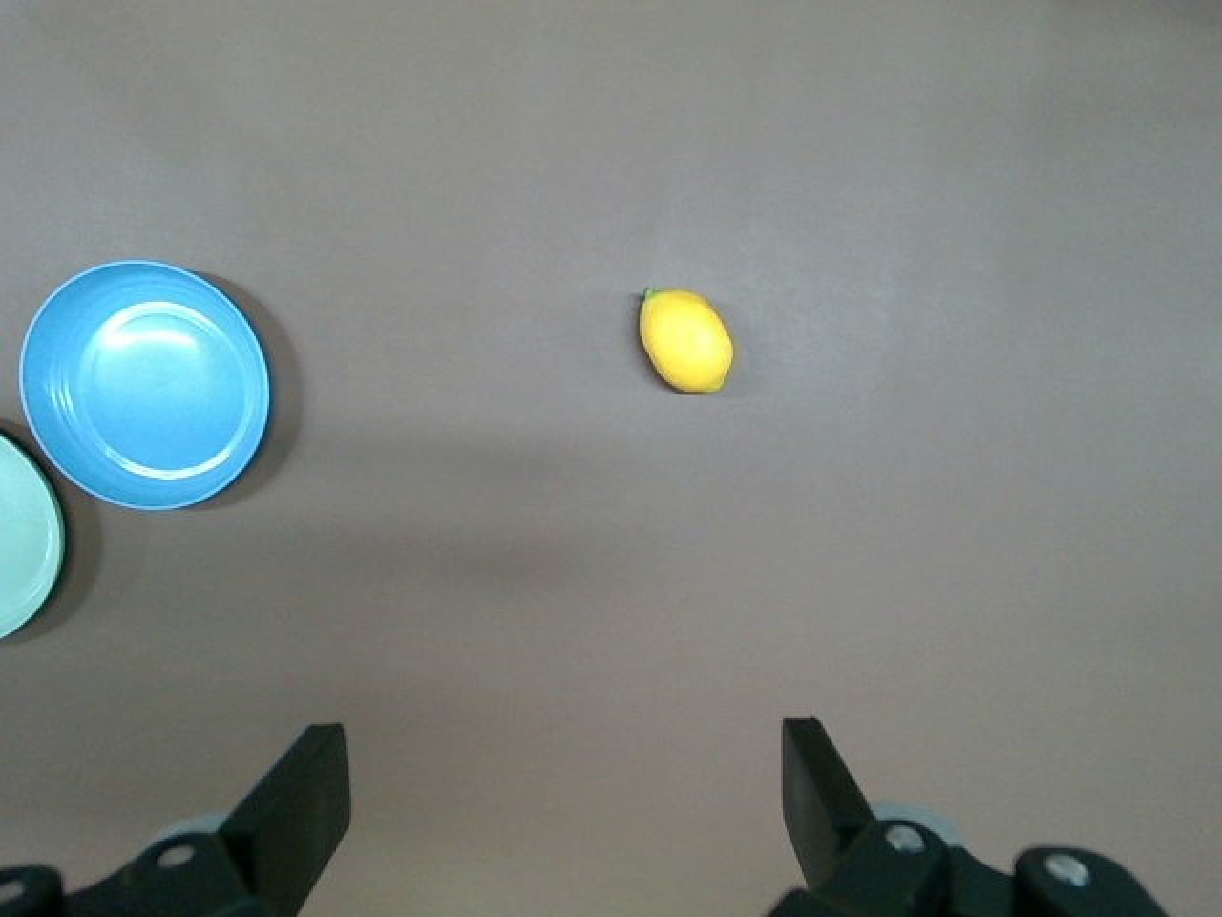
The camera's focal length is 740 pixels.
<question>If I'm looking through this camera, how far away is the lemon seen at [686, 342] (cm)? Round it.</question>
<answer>54 cm</answer>
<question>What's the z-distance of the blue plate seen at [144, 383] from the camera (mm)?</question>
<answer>593 mm</answer>
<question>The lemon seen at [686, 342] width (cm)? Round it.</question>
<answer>7 cm</answer>
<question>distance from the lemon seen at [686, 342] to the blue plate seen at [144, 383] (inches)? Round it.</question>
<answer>17 in</answer>
